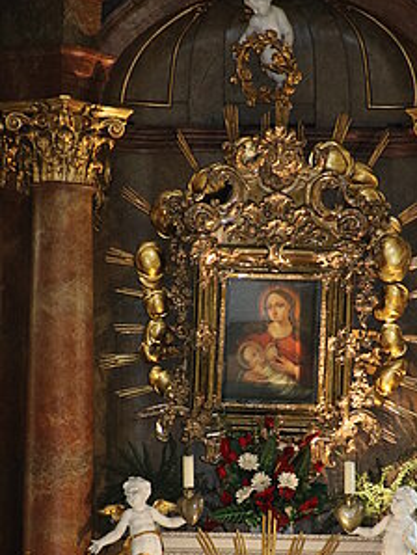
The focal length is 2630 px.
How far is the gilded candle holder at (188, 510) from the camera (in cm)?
1765.6
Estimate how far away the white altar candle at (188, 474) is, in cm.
1764.1
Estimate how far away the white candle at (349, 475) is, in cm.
1768.8
